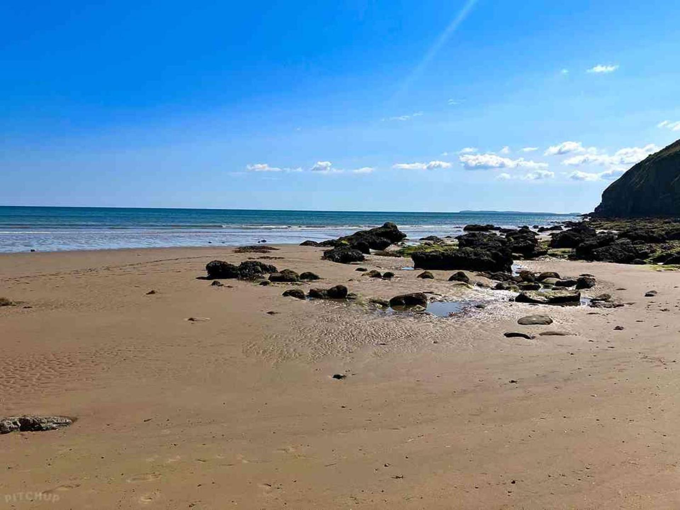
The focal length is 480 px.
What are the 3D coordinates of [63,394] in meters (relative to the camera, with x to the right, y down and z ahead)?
(-3.96, 2.00, 6.95)

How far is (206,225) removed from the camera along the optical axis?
242ft

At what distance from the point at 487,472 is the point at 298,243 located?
123ft

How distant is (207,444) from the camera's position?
5.33 m

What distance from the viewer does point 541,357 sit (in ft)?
28.8

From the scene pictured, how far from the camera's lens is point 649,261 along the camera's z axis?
2455 cm

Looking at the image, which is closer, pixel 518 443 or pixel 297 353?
pixel 518 443

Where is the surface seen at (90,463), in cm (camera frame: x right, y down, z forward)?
(-253, 210, 490)

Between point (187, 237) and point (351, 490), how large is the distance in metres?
44.1

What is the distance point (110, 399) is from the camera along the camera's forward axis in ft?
22.2

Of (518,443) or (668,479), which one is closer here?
(668,479)

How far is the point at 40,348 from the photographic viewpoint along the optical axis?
9211mm

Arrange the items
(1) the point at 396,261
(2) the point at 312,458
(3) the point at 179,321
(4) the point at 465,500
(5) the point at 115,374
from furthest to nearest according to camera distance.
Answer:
(1) the point at 396,261 → (3) the point at 179,321 → (5) the point at 115,374 → (2) the point at 312,458 → (4) the point at 465,500

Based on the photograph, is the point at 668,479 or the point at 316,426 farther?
the point at 316,426

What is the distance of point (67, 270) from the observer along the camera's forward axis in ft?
68.4

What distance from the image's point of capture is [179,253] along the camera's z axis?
3005cm

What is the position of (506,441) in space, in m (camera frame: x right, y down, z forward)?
(1.83, 2.05, 5.33)

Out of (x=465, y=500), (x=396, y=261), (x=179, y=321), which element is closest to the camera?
(x=465, y=500)

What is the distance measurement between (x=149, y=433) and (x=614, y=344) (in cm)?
852

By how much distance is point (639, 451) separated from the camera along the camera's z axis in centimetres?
500

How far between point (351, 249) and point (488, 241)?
10420 mm

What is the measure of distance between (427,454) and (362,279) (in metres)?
14.3

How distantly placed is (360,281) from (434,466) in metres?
14.0
